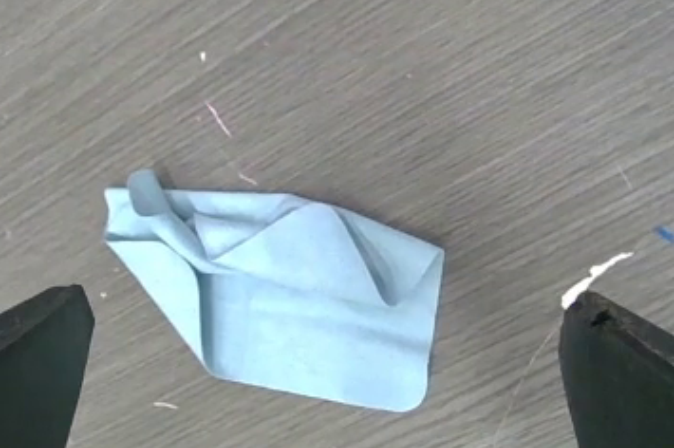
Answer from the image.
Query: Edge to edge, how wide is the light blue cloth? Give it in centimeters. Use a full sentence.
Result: To grasp the light blue cloth, the gripper must open about 7.2 cm.
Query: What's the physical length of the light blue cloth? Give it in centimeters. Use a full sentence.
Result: End to end, the light blue cloth spans about 12.1 cm.
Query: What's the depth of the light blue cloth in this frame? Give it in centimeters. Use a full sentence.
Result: The camera sees the light blue cloth at a depth of 30.1 cm.
